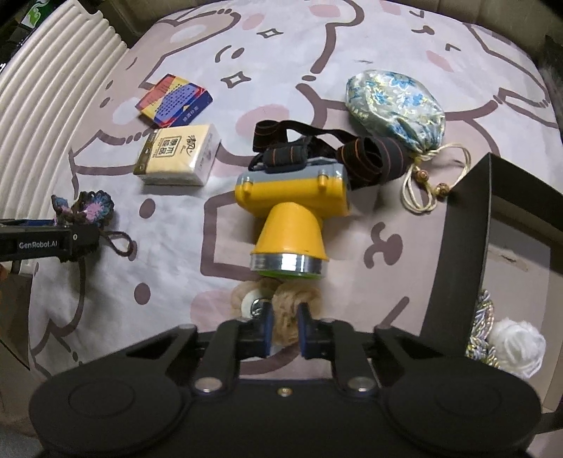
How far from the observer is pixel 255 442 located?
38 millimetres

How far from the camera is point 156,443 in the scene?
0.034 metres

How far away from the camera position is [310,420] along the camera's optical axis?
0.044 meters

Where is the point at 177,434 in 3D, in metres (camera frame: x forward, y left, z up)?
(0.037, 0.021, -0.036)

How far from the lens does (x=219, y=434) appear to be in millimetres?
39

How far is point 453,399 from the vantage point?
0.143 feet

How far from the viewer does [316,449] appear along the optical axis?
36 mm

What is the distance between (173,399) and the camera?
47 mm

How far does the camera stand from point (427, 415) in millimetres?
40

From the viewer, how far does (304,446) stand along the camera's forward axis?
37mm

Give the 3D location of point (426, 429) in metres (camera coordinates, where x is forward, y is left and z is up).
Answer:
(0.036, -0.027, -0.036)
